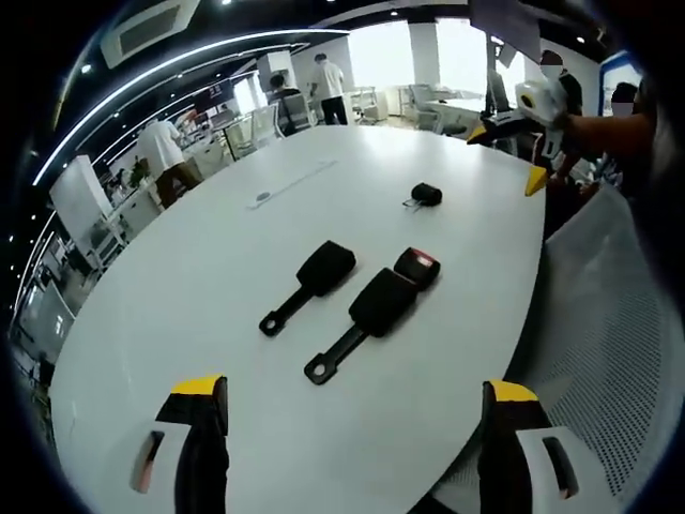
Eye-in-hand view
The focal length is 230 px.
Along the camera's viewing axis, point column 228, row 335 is 10.8 inches out.
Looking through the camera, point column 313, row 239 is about 14.8 inches away.
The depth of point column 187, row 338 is 10.8 inches.
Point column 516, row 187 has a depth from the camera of 16.4 inches.
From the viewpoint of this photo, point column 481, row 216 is 14.2 inches away.
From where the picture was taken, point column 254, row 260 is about 14.3 inches away.
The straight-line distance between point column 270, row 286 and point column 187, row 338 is 6.5 inches.
